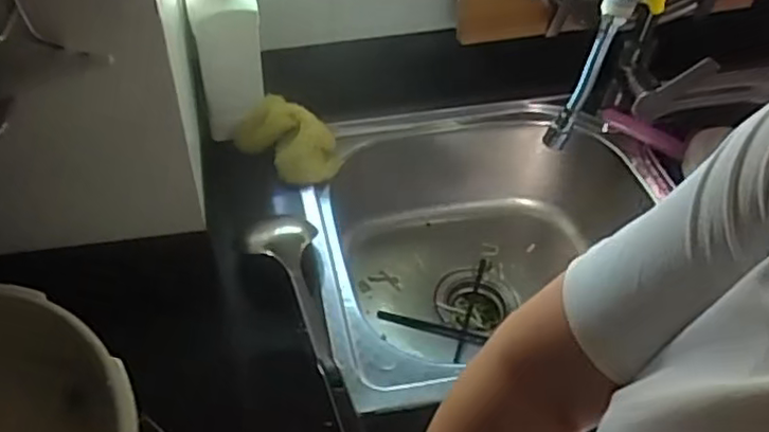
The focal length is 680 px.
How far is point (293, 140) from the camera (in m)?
0.81
